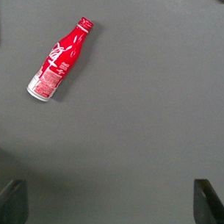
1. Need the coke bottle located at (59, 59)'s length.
19.1 cm.
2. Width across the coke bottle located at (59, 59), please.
5.2 cm.
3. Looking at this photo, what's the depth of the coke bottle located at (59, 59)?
55.9 cm.
